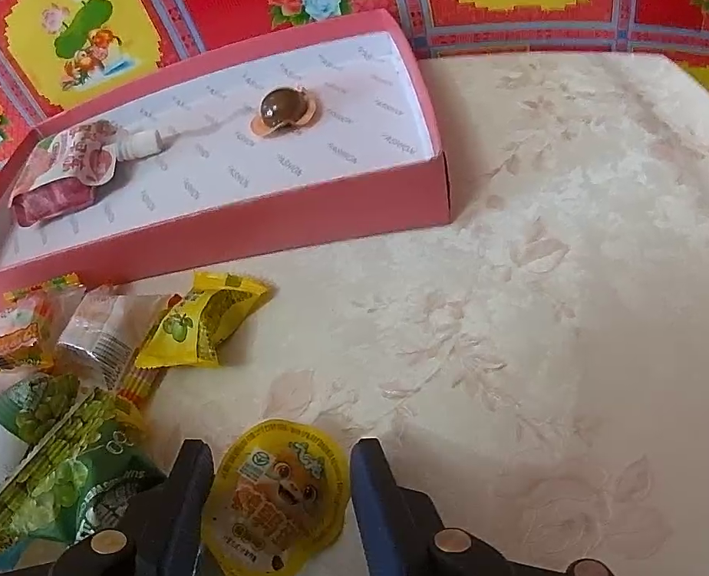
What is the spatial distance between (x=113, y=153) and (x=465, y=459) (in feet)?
0.835

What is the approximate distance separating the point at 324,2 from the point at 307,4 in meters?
0.011

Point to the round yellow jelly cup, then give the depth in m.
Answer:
(276,503), 0.112 m

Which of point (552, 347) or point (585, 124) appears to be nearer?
point (552, 347)

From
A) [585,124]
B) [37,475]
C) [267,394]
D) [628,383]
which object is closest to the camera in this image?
[37,475]

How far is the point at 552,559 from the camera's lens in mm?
99

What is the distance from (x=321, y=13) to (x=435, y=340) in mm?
226

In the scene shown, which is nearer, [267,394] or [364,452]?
[364,452]

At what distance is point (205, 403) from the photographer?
0.490 ft

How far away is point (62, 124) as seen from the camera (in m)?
0.298

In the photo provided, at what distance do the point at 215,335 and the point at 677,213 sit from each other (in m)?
0.185

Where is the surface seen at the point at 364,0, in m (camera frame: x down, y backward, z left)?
(-0.180, -0.256, -0.013)

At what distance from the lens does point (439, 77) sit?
0.257m

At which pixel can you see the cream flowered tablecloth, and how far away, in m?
(551, 353), 0.137 m

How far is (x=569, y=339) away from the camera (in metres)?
0.138

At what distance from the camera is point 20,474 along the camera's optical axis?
102 millimetres

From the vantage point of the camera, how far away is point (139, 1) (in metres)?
0.243

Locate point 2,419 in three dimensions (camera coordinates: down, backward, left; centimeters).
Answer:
(3.9, -11.1, 10.7)

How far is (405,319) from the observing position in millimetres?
157
